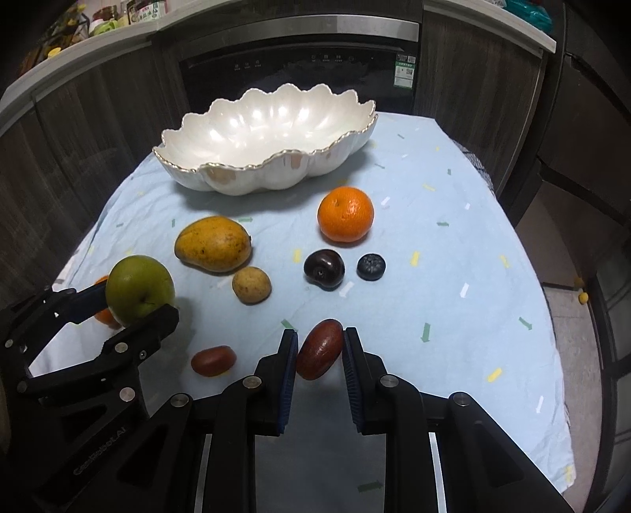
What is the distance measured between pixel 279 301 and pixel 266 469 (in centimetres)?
11.7

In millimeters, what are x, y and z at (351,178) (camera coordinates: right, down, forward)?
(37, -105, 259)

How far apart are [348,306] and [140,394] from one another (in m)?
0.138

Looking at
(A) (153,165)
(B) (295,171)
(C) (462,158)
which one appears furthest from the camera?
(A) (153,165)

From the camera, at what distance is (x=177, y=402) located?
6.0cm

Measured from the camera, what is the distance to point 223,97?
0.475 m

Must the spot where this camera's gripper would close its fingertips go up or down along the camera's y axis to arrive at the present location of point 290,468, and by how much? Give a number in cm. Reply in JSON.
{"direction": "down", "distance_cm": 7.7}

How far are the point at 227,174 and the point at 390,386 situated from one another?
0.618 feet

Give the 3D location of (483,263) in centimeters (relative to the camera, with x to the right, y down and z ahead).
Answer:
(14.7, -0.7, 18.2)

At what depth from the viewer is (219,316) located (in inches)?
6.58

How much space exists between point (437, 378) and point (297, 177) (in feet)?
0.645

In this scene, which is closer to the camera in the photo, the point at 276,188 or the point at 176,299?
the point at 176,299

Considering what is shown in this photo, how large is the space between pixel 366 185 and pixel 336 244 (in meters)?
0.094

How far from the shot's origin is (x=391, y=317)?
162 millimetres

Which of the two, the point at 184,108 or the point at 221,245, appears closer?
the point at 221,245

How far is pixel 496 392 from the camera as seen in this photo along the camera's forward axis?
0.120m

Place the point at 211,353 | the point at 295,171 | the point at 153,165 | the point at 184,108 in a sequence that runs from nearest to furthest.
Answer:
1. the point at 211,353
2. the point at 295,171
3. the point at 153,165
4. the point at 184,108

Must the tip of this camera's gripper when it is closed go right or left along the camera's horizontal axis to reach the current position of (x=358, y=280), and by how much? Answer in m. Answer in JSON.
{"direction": "right", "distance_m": 0.028}

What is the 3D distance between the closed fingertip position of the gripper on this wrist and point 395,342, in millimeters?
55

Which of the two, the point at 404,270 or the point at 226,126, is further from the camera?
the point at 226,126

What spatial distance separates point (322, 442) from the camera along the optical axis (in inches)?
4.56

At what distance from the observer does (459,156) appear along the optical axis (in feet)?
0.931

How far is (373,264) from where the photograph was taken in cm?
17.6

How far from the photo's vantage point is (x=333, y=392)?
134 mm

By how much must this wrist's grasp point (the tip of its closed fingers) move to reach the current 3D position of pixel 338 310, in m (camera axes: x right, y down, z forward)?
(0.012, -0.010, 0.038)

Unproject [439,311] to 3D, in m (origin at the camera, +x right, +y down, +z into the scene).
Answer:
(0.088, 0.029, 0.161)

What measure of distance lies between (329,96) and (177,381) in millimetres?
409
